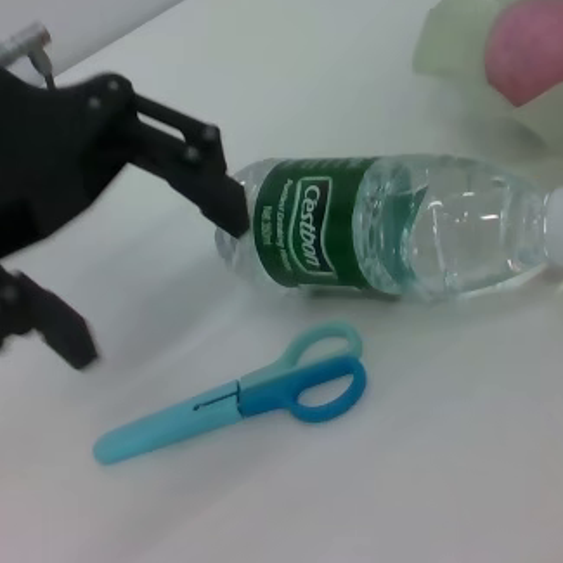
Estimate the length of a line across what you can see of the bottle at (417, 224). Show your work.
Actual size ~ 6.0 cm
Endpoints: (417, 155), (417, 298)
Size in the image = 298 - 155 = 143 px
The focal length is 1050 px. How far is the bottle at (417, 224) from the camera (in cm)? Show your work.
Depth = focal length * actual size / size in the image = 1050 * 6.0 / 143 = 44.1 cm
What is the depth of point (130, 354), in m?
0.503
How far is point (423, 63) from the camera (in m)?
0.520
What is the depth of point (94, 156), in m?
0.382
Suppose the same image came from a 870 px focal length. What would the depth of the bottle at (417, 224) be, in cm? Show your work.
Depth = focal length * actual size / size in the image = 870 * 6.0 / 143 = 36.5 cm
